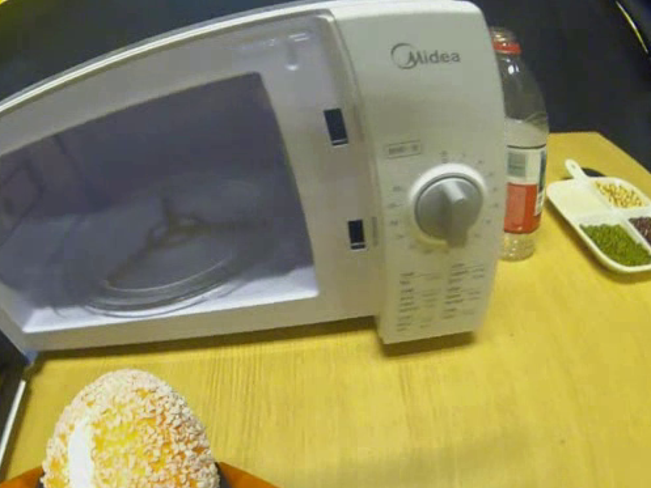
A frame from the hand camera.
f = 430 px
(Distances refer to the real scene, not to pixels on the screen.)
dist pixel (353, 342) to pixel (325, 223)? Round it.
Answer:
12 cm
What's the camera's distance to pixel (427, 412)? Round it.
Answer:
26 cm
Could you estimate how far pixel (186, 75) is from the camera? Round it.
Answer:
18 cm
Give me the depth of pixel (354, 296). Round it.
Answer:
29 cm
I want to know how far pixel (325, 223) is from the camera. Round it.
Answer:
25 cm
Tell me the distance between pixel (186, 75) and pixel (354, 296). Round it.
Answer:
19 cm
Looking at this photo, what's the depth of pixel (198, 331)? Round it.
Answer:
30 cm
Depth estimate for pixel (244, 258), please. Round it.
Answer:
34 cm
